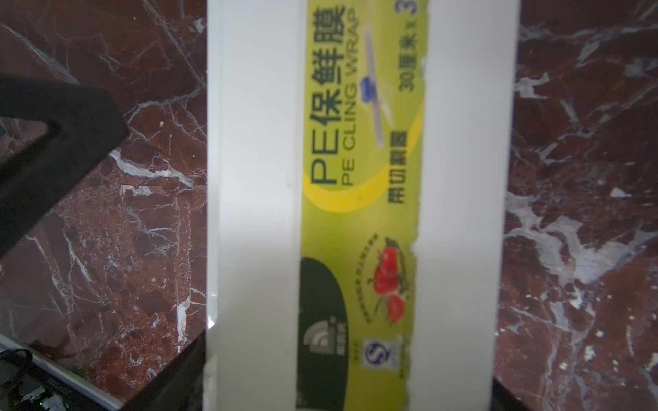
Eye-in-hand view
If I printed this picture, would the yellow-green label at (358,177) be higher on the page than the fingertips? yes
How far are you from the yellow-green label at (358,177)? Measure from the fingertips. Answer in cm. 7 centimetres
